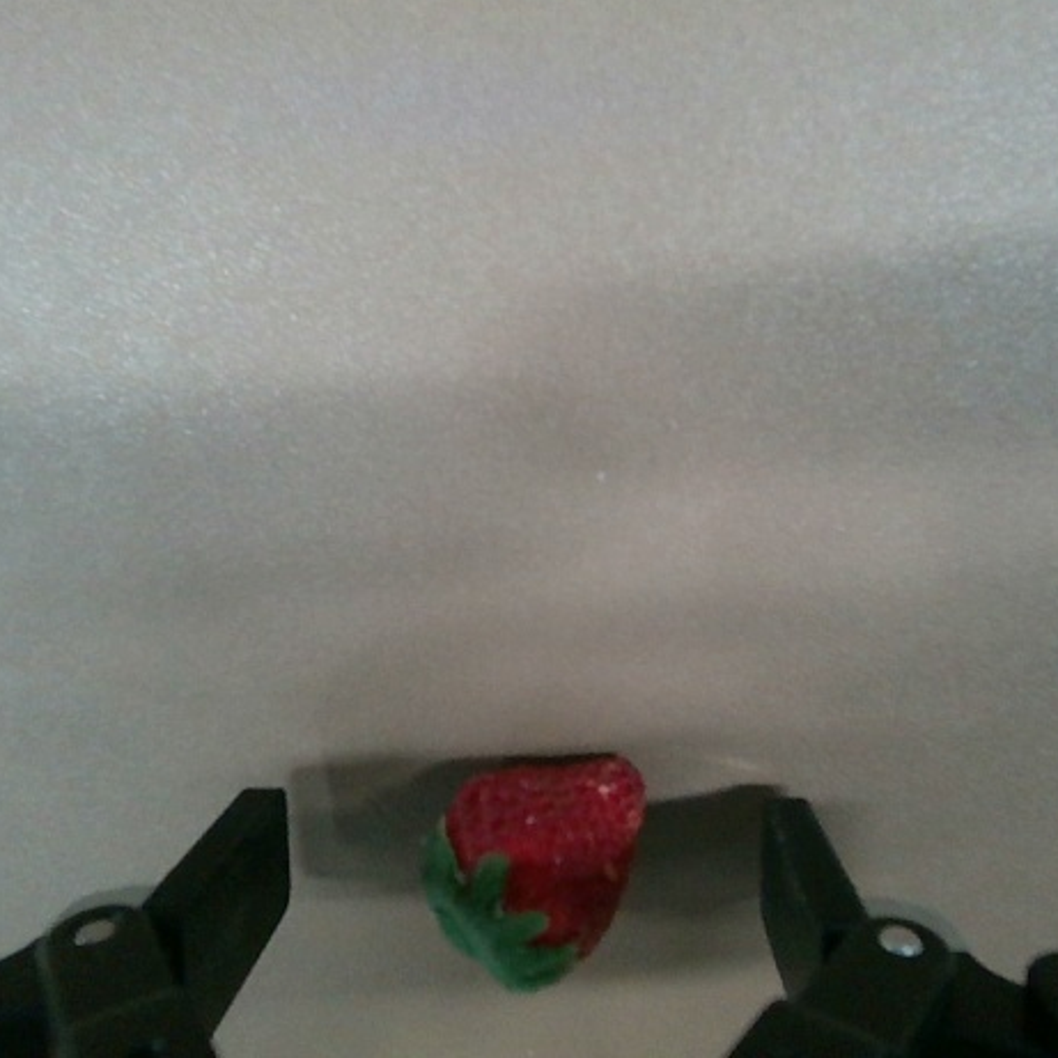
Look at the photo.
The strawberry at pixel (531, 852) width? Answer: 2.9 cm.
